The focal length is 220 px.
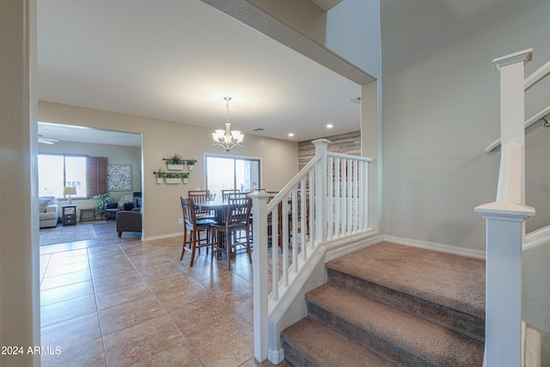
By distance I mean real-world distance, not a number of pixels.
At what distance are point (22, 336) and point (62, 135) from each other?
26.9ft

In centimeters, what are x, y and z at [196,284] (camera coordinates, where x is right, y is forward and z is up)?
(-96, 269, -123)

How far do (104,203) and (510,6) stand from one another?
10.1 metres

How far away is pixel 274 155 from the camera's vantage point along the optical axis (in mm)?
7410

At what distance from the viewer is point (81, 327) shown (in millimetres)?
1903

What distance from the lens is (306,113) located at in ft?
15.6

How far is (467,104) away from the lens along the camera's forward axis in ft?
6.81

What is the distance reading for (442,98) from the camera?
7.27 ft

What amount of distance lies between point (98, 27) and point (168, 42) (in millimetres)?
596

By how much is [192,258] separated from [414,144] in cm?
326

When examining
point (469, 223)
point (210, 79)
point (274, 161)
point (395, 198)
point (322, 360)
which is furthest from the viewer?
point (274, 161)

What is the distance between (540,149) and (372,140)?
51.6 inches

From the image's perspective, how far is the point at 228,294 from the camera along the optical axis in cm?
244

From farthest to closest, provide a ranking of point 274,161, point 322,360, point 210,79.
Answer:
point 274,161 > point 210,79 > point 322,360

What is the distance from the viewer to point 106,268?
3.20 m

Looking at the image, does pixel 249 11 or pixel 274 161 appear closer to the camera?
pixel 249 11

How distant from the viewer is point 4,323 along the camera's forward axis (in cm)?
67

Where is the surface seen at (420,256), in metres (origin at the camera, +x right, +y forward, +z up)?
(1.38, 2.07, -0.69)

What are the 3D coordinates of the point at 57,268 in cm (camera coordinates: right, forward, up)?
(-320, 323, -125)

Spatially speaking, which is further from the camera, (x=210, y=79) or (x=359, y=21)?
(x=210, y=79)

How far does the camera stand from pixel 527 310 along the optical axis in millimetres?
1224

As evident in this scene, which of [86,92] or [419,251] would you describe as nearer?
[419,251]

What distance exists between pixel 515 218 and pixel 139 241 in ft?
18.1
